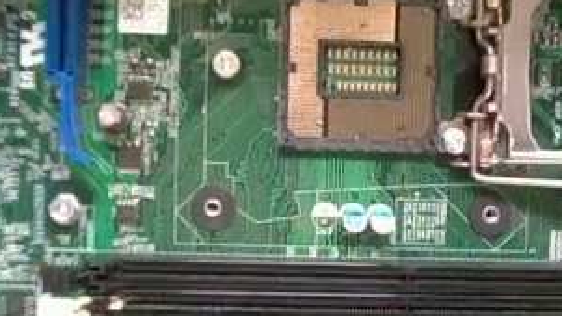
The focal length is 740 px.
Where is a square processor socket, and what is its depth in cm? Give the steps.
Position in the image: (360, 52)
Opposite edges: (283, 71), (436, 76)
Size in the image = sqrt((436 - 283)**2 + (76 - 71)**2) = 153 px
Real size ~ 4.1 cm
Distance from the camera = focal length * real size / size in the image = 740 * 4.1 / 153 = 19.8 cm
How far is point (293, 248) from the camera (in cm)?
19.9
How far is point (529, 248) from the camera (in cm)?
20.2
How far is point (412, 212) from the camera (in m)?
0.200
